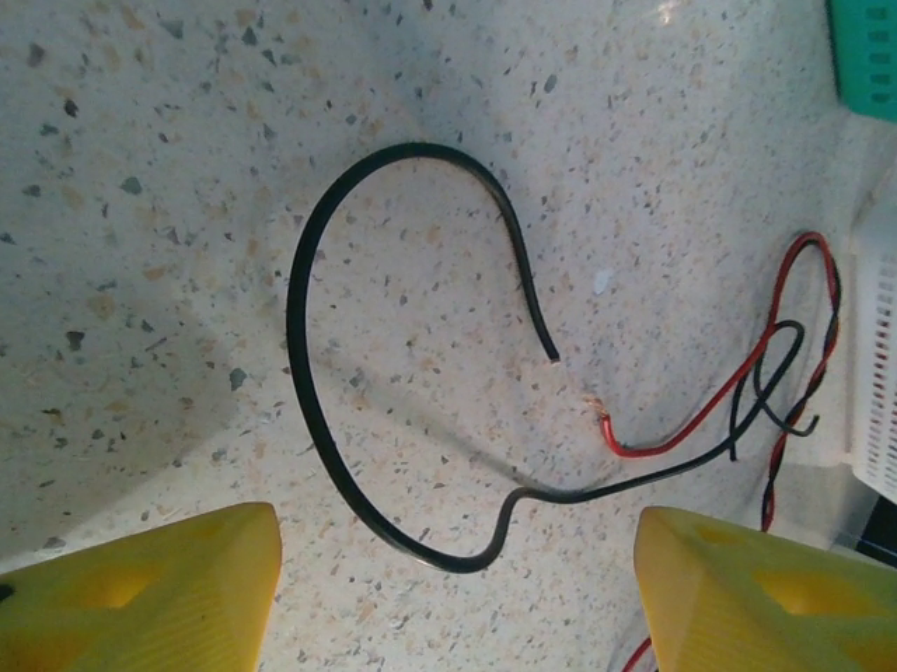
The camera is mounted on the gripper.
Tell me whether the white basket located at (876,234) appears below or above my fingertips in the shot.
Above.
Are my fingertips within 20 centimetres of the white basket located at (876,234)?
No.
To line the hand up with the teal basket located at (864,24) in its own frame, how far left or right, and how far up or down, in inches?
6.5 inches right, 3.4 inches up.
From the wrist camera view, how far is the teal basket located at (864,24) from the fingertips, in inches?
10.5 inches.
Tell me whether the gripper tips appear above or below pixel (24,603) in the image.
Above.
